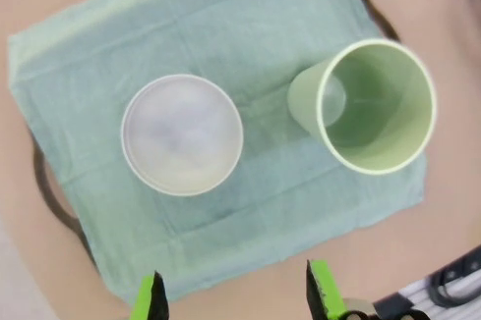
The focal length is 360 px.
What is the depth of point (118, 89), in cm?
35.7
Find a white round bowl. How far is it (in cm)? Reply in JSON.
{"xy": [183, 134], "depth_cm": 36.0}
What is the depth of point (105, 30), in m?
0.338
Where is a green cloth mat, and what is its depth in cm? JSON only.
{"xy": [199, 20], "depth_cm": 34.3}
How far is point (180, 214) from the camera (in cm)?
38.7
